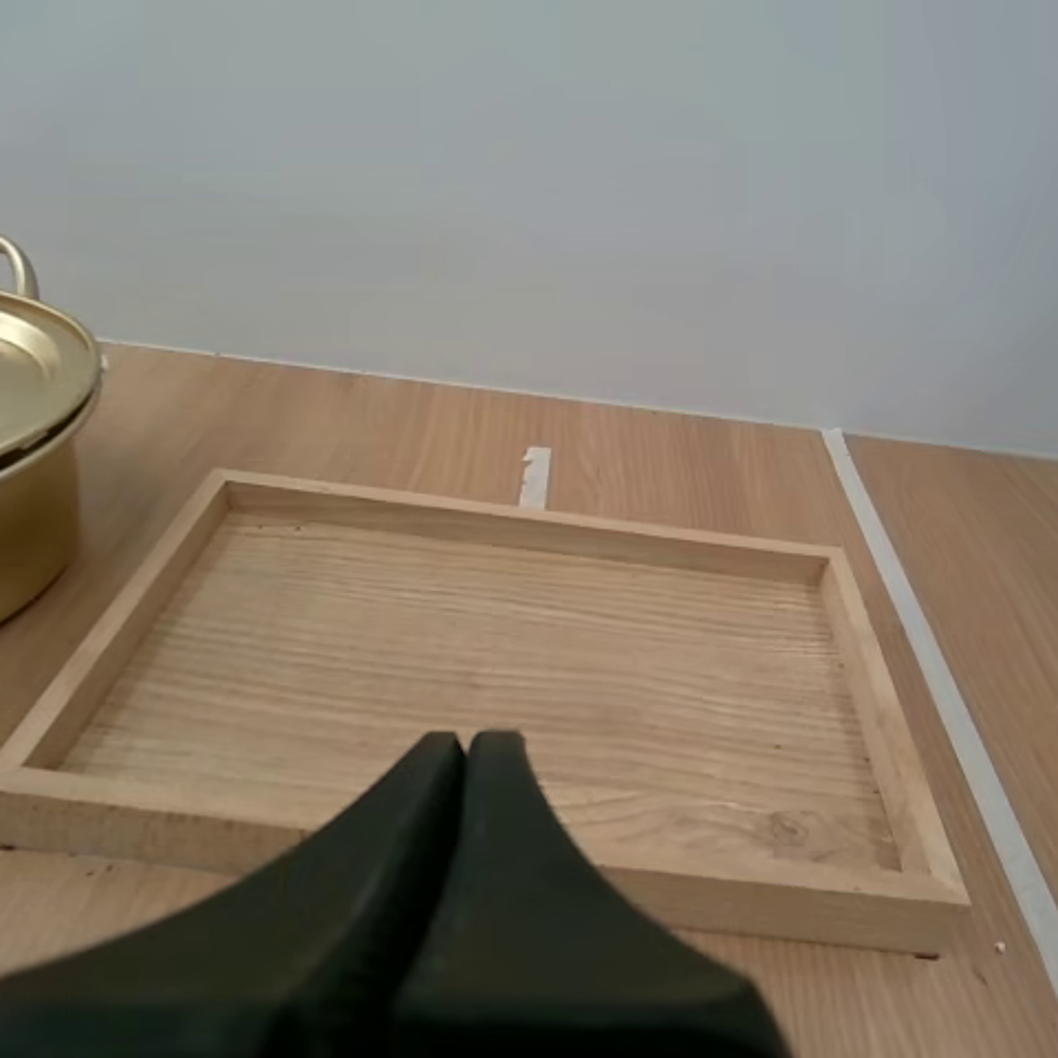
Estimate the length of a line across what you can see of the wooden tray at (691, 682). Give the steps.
Actual span: about 25.9 cm
Edge pixels: (76, 653), (914, 753)
Apparent span = sqrt((914 - 76)^2 + (753 - 653)^2) = 844 px
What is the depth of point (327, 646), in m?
0.295
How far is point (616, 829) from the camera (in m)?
0.249
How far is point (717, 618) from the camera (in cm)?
33.1
